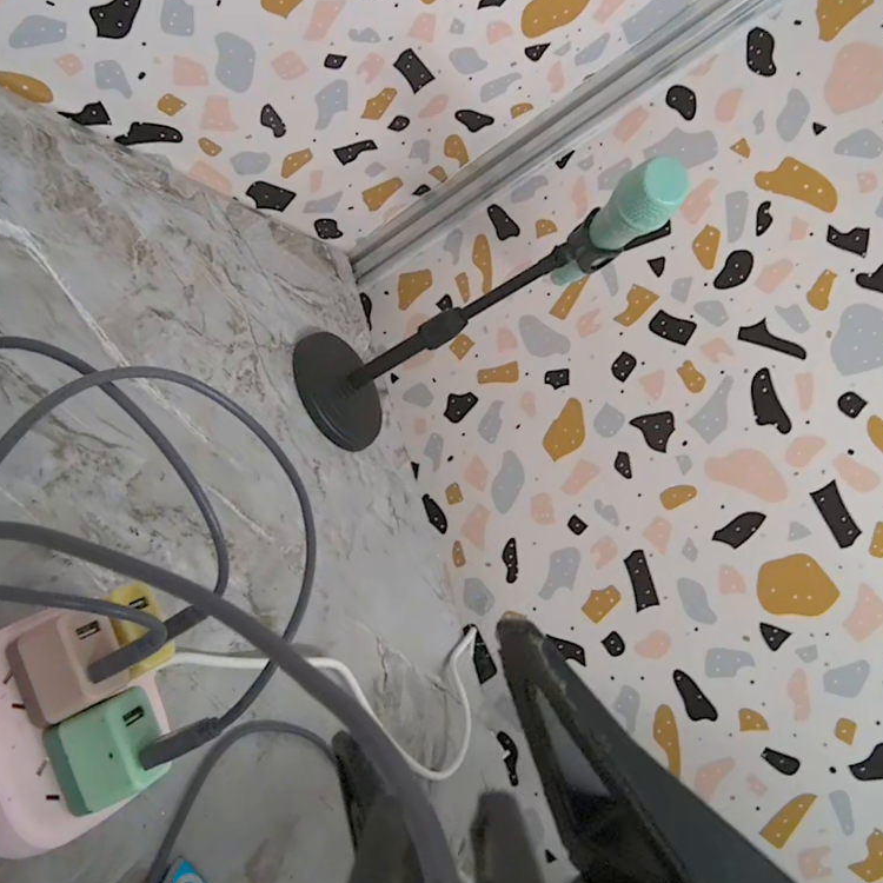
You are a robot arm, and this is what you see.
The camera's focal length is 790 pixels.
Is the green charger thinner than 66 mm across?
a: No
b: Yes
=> b
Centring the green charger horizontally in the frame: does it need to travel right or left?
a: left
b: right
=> b
